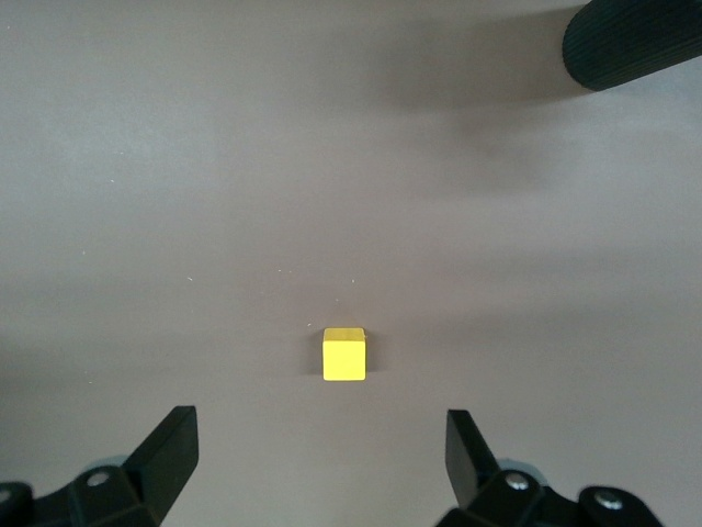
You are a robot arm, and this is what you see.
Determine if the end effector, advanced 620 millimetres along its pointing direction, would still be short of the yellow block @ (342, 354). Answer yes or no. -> no
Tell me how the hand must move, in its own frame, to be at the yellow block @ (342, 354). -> right: 1 millimetre / down: 82 millimetres / forward: 324 millimetres
